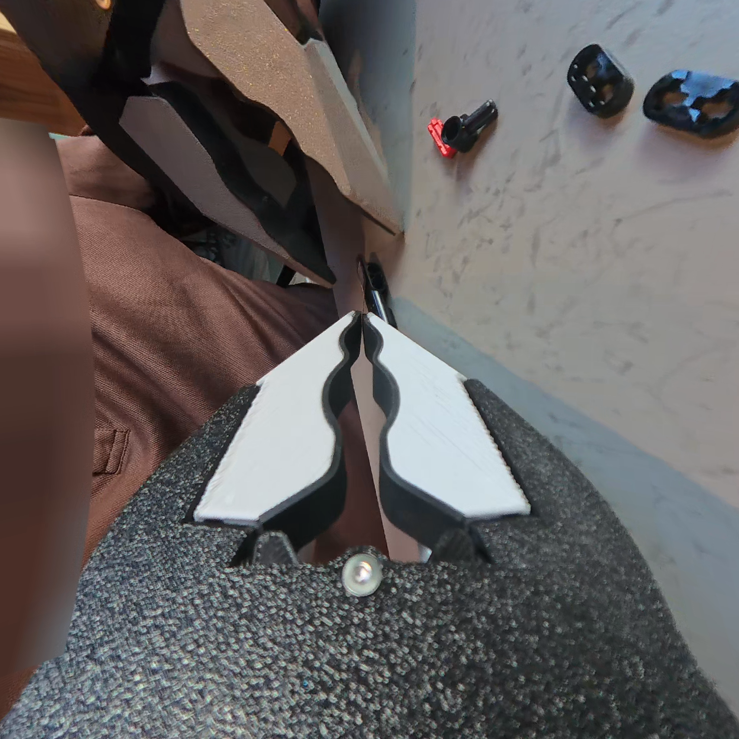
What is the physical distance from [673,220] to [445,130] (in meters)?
0.07

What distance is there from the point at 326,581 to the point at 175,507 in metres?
0.03

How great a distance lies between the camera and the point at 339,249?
0.19m

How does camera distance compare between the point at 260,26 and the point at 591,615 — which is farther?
the point at 260,26

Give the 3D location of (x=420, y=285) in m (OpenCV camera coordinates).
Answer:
(0.020, -0.033, 0.132)

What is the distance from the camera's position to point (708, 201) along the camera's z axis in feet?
0.20

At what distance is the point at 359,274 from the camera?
0.550 feet

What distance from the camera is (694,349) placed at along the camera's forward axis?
0.07 metres

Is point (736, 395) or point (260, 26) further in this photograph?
point (260, 26)

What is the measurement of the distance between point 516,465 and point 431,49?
0.14m

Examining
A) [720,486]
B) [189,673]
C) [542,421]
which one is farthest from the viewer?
[542,421]

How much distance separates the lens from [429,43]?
114 mm

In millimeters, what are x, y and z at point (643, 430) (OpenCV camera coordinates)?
(57, 12, 74)

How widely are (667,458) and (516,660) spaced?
51 millimetres

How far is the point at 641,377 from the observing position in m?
0.07

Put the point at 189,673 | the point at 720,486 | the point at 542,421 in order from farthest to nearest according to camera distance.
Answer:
the point at 542,421, the point at 720,486, the point at 189,673

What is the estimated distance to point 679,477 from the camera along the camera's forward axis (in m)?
0.07

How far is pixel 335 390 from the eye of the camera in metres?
0.10

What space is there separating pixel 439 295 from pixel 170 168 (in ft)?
0.39

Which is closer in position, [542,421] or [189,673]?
[189,673]

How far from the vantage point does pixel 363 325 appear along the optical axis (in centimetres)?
13.4

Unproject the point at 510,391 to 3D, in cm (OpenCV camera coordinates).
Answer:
(4.1, 0.6, 10.2)

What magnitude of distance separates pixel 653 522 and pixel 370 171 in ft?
0.41
